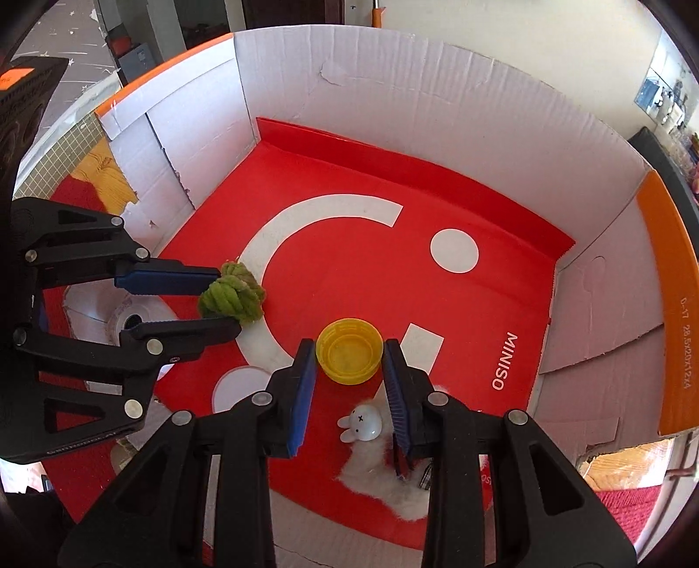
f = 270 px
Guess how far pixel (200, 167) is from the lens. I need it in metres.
0.165 meters
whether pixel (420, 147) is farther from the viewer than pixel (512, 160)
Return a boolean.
true
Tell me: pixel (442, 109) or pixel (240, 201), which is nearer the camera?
pixel (442, 109)
